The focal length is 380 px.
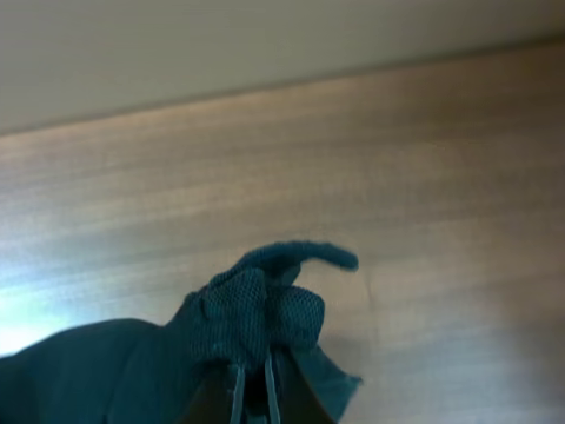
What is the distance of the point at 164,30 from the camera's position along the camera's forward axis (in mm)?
432

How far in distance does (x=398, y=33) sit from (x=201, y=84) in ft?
0.912

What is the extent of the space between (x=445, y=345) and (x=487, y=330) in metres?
0.054

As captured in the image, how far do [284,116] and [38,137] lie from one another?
0.363 metres

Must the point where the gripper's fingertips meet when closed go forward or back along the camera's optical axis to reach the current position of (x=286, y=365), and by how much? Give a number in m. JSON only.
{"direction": "back", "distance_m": 0.022}

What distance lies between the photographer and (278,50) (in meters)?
0.501

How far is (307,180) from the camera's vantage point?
521 mm

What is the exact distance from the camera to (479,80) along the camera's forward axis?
584 millimetres

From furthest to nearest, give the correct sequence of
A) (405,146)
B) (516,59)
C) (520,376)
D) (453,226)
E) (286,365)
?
1. (516,59)
2. (405,146)
3. (453,226)
4. (520,376)
5. (286,365)

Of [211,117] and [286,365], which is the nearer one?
[286,365]

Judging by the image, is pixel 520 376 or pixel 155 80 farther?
pixel 155 80

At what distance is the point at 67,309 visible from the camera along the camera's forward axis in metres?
0.454

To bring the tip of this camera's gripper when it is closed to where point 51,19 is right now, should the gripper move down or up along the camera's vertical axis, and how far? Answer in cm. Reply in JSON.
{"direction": "up", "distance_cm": 23.9}

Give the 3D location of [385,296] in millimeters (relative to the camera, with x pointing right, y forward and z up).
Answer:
(124, 468, -102)

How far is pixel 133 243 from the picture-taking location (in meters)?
0.485

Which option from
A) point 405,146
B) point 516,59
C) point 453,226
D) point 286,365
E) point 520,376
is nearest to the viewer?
point 286,365

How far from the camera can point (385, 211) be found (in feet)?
1.663

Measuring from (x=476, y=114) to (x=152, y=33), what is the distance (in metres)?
0.453

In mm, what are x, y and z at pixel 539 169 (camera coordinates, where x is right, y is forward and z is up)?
(348, 534, 58)

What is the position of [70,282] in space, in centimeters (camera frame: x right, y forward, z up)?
(-26.8, 46.5, -8.8)

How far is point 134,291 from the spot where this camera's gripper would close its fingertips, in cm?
41.4

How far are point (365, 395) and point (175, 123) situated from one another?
433 mm

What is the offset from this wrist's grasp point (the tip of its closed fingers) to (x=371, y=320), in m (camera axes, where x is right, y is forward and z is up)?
(0.110, 0.363, -0.094)

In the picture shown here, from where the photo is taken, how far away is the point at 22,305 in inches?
17.87

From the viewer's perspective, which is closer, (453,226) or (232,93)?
(453,226)

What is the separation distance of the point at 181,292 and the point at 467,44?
1.774 ft

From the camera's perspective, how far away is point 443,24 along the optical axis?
52.6 centimetres
